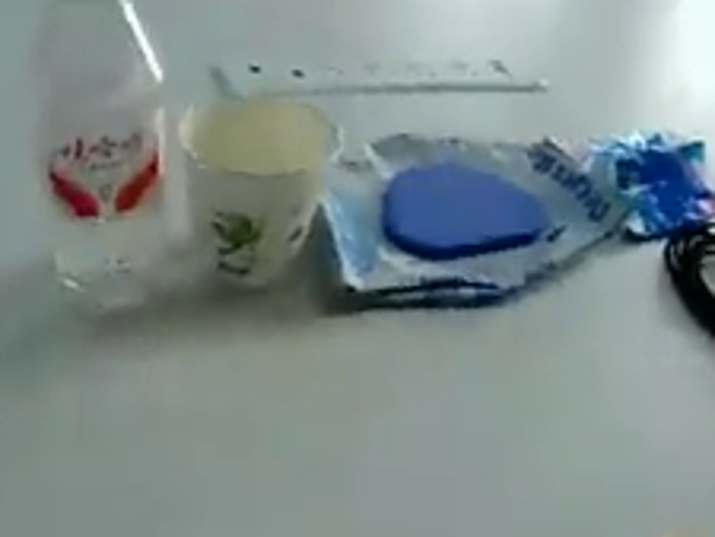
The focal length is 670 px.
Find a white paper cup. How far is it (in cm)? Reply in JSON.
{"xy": [243, 192], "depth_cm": 29.1}
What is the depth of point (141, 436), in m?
0.274
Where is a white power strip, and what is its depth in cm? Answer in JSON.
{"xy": [243, 81], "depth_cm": 49.3}
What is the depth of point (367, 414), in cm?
29.3
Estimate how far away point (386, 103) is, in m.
0.492
